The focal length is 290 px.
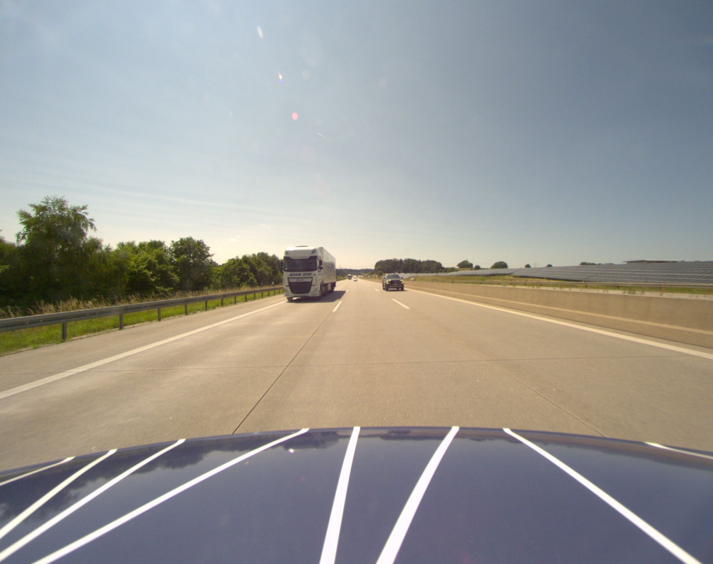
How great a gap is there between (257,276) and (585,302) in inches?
3099

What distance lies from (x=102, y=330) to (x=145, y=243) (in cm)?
4521

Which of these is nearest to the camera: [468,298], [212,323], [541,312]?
[541,312]

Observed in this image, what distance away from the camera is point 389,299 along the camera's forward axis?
20887mm

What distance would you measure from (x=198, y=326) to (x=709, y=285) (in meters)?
33.9

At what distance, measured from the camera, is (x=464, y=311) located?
41.6 ft

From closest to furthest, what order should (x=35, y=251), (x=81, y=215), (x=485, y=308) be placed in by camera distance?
(x=485, y=308)
(x=35, y=251)
(x=81, y=215)

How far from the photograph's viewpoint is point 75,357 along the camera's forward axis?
695 cm

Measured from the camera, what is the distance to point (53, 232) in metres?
25.0

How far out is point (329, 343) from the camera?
24.5 feet

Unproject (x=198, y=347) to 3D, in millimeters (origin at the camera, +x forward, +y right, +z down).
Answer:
(7510, -4037, 1673)

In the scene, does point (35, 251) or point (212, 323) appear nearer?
point (212, 323)

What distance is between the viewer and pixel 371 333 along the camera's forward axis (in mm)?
8621

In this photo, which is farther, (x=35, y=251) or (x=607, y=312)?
(x=35, y=251)

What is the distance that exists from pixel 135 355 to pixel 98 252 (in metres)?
29.3

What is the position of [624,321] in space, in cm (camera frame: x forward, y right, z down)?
(724, 667, 99)

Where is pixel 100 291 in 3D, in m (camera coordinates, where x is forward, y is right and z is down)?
(28.71, -25.12, 0.94)

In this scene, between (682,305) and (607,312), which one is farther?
(607,312)

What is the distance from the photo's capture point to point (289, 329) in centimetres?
985

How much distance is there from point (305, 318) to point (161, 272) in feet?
133

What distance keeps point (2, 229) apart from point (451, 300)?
3819 centimetres

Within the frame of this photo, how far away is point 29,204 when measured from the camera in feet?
84.7

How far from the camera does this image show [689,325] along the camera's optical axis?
580 cm
